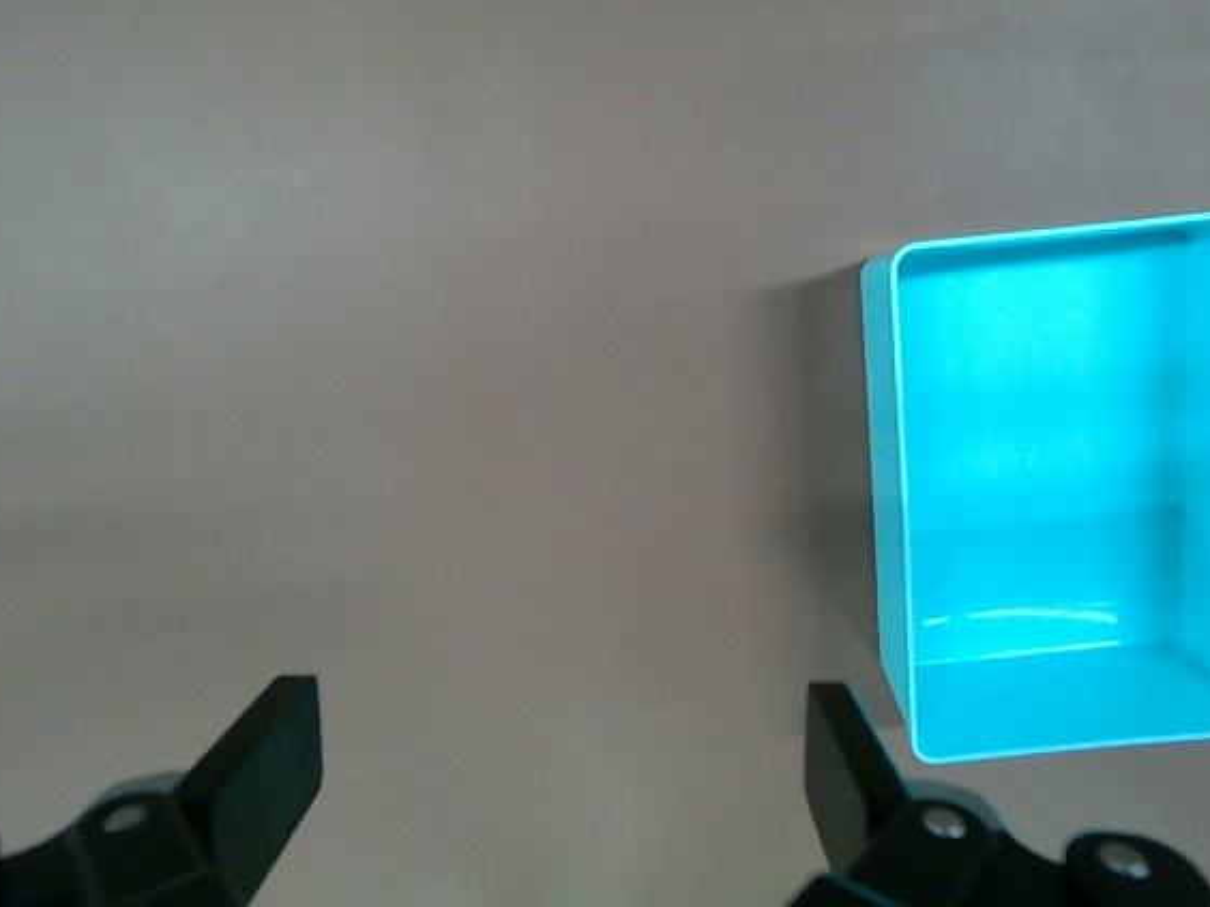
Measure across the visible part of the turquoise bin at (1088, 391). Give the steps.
Physical size ≈ 33.9 cm
Edges: (1082, 227), (1109, 745)
Apparent size = √((1109 − 1082)² + (745 − 227)²) = 519 px
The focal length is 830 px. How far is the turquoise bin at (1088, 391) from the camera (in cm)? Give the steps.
Distance = focal length × physical size / apparent size = 830 × 33.9 / 519 = 54.2 cm
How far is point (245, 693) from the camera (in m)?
0.62
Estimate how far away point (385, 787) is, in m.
0.63
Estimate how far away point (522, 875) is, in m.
0.65
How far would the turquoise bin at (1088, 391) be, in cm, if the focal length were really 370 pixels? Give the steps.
Distance = focal length × physical size / apparent size = 370 × 33.9 / 519 = 24.2 cm
